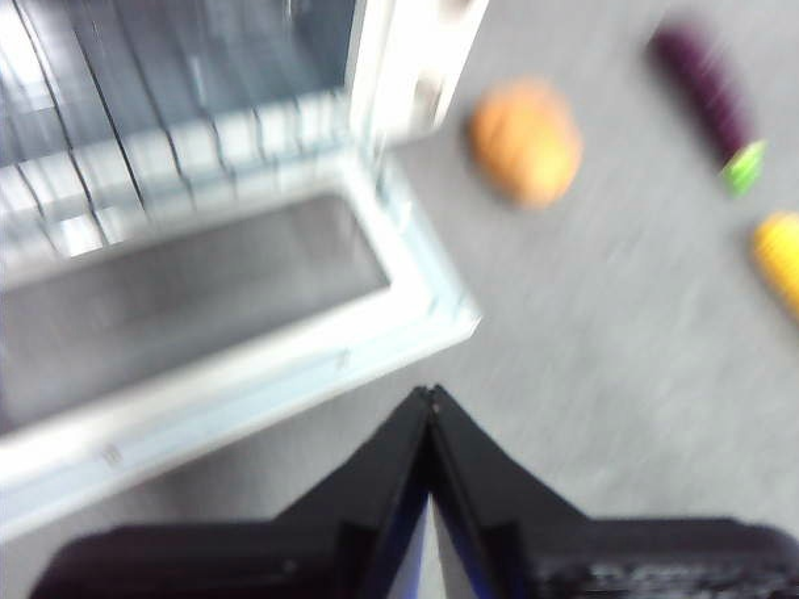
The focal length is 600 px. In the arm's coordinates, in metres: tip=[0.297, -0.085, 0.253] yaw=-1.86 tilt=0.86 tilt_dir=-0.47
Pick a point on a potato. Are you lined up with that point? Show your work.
Potato: at (526, 143)
Spot straight below the gripper: (343, 535)
Gap right in the picture ≈ 0.109 m
Gap up in the picture ≈ 0.251 m
Picture right, in the arm's axes = (cos(yaw), sin(yaw)) = (cos(-1.86), sin(-1.86)) = (-0.285, -0.958)
Picture up, in the arm's axes = (-sin(yaw), cos(yaw)) = (0.958, -0.285)
Move = gap right × picture right + gap up × picture up = 0.109 × (-0.285, -0.958) + 0.251 × (0.958, -0.285) = (0.209, -0.176) m
Goal = tip + move = (0.297, -0.085) + (0.209, -0.176) = (0.506, -0.261) m
Distance to move = √(0.209² + (-0.176)²) = 0.273 m
Lined up (within 0.02 m)? 0.273 ≥ 0.02, so no
